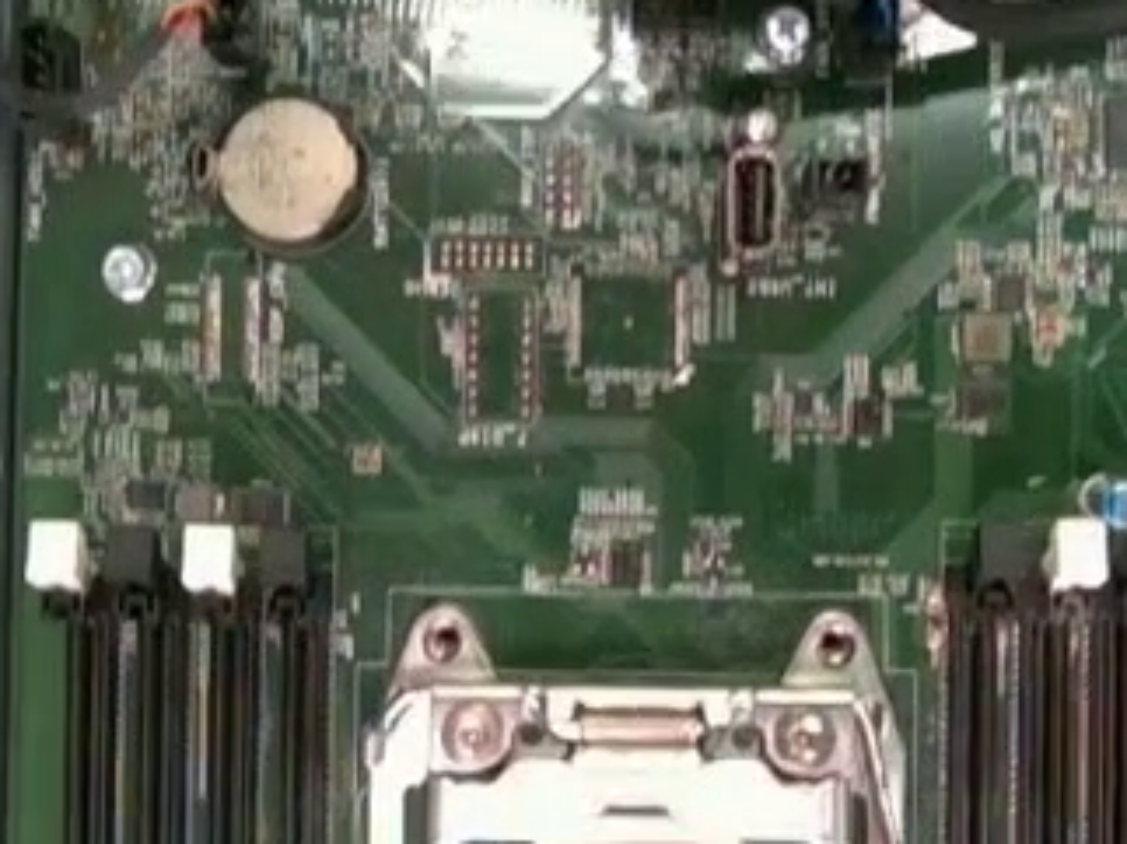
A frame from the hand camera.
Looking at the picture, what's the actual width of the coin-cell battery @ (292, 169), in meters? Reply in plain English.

For the coin-cell battery @ (292, 169), the width is 0.022 meters.

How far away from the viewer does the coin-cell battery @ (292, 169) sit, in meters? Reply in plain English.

Measured from the camera, the coin-cell battery @ (292, 169) is 0.197 meters away.

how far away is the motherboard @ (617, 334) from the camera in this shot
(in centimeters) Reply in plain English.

The camera sees the motherboard @ (617, 334) at a depth of 20.2 centimeters.

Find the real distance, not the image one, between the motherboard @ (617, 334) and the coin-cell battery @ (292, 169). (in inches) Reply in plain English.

As the crow flies, the motherboard @ (617, 334) to the coin-cell battery @ (292, 169) is 2.0 inches.

